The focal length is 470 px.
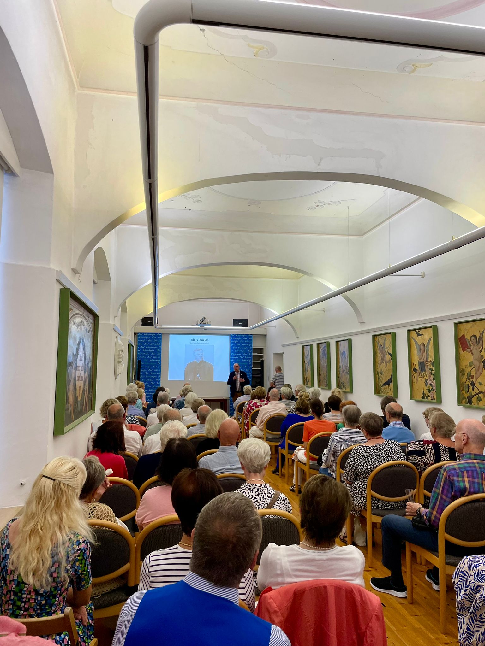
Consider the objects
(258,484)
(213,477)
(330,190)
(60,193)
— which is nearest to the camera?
(213,477)

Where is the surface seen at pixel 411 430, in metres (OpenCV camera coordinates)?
(2.51, 1.59, 7.01)

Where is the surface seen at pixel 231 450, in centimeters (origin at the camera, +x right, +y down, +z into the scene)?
(-9, 98, 359)

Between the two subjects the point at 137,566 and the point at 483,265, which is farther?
the point at 483,265

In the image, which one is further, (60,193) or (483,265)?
(483,265)

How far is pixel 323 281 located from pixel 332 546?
283 inches

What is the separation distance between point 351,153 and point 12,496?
13.1 ft

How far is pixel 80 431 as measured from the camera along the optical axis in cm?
483

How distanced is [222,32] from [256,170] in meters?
1.18

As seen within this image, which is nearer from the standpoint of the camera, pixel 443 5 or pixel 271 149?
pixel 443 5

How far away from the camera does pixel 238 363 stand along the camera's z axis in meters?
17.4

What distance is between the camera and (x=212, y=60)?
3.92 metres

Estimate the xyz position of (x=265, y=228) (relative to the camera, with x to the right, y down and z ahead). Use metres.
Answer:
(0.40, -1.63, 8.17)

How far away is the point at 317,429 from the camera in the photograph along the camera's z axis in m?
5.64

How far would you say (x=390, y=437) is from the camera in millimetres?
5207

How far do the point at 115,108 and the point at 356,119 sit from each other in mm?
2246

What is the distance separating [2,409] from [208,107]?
308 centimetres

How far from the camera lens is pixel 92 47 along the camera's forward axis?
3631 millimetres

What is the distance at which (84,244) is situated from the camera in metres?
3.97

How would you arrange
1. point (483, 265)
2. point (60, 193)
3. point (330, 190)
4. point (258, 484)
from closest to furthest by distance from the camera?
point (258, 484) → point (60, 193) → point (483, 265) → point (330, 190)

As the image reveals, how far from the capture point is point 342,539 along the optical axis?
14.0 feet

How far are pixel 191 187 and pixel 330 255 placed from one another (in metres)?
4.78

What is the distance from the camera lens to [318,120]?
4.45 meters
